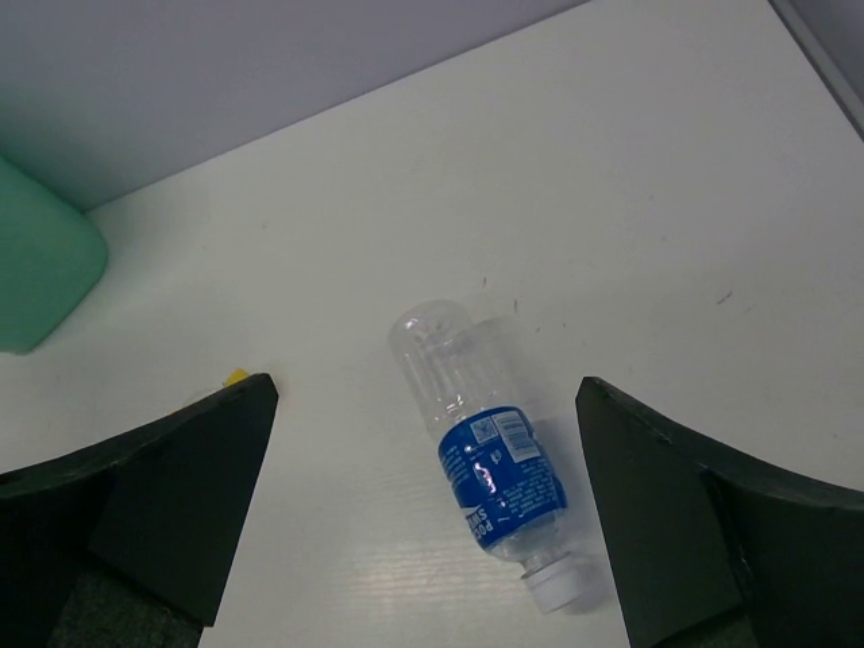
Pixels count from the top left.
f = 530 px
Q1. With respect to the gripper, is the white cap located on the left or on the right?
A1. right

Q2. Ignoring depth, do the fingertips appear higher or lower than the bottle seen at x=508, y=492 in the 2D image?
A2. higher

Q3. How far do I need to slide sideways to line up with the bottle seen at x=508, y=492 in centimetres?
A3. right 4.2 centimetres

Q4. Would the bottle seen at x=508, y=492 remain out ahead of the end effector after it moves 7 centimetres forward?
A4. no

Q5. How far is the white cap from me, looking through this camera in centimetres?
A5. ~29.0 centimetres

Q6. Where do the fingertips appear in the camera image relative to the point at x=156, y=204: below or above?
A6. below

